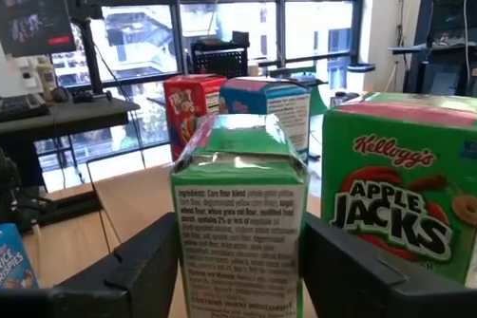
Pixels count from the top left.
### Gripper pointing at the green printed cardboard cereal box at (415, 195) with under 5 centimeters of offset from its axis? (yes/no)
No

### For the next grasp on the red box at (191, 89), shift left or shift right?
Left

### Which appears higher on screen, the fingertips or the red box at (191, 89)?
The red box at (191, 89)

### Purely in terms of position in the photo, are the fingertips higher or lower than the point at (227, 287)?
Higher

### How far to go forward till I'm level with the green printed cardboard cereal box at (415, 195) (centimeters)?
2.3 centimeters

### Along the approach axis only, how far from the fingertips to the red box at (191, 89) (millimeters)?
270 millimeters

